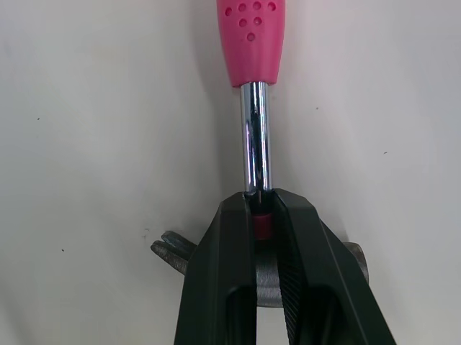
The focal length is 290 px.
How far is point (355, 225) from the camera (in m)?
0.102
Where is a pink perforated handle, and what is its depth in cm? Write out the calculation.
Pixel: (252, 24)
Opposite edges: (222, 43), (282, 43)
Size in the image = 282 − 222 = 60 px
Actual size ≈ 1.8 cm
Depth = focal length × actual size / size in the image = 290 × 1.8 / 60 = 8.7 cm
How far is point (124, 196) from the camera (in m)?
0.109
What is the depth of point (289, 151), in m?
0.100
